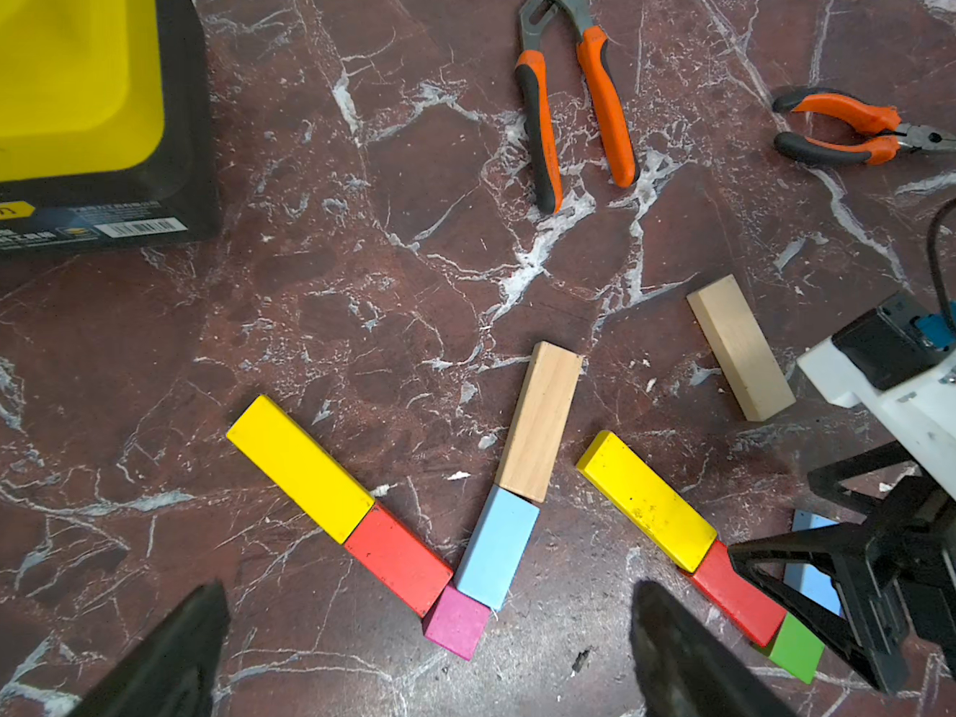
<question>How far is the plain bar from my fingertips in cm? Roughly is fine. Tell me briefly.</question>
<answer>Around 31 centimeters to the plain bar.</answer>
